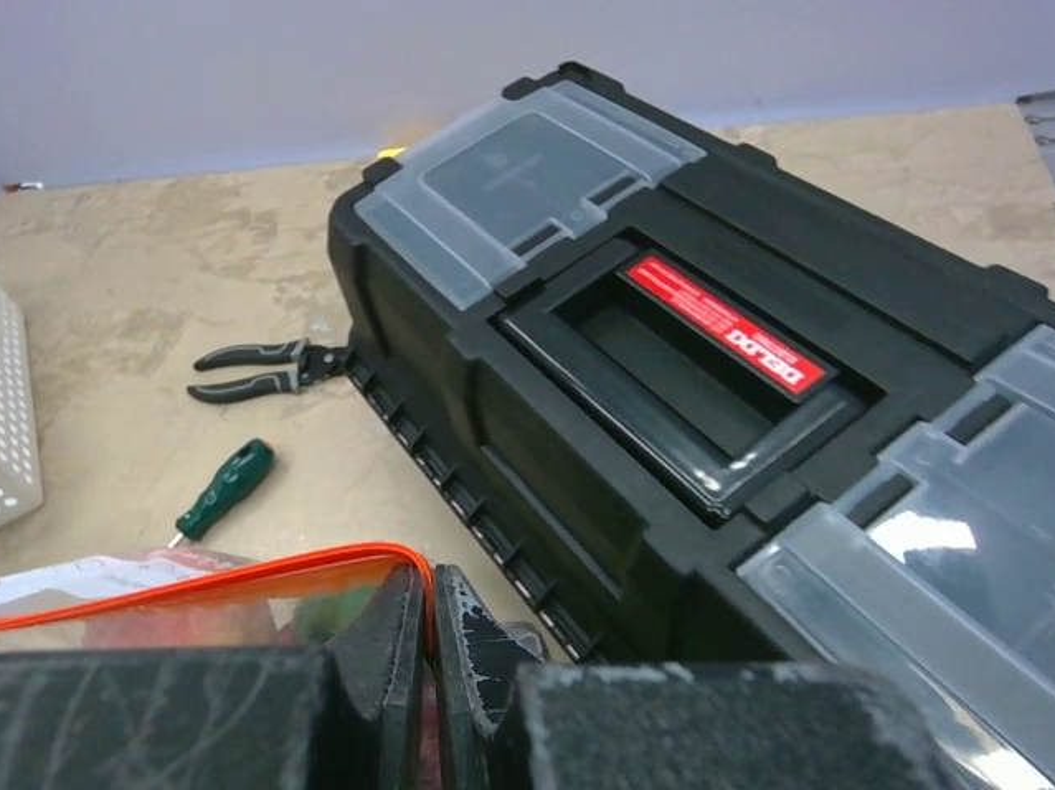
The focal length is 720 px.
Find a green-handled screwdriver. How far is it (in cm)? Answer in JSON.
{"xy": [240, 475], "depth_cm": 51.9}
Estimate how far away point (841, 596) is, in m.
0.202
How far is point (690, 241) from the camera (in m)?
0.300
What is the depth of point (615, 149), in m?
0.345
